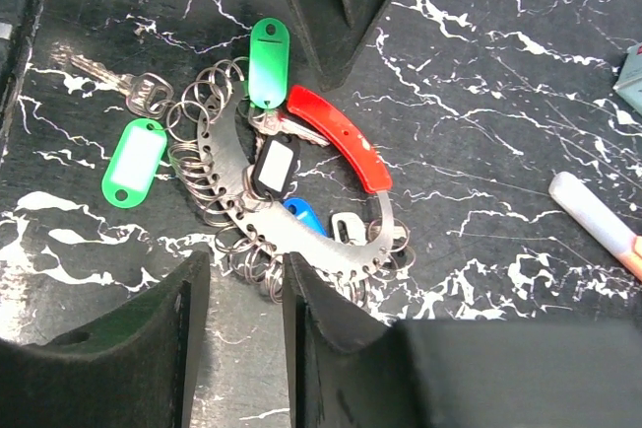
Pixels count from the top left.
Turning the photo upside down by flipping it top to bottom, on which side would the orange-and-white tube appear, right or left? right
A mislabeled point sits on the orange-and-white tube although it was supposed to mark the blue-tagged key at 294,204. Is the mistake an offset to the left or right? right
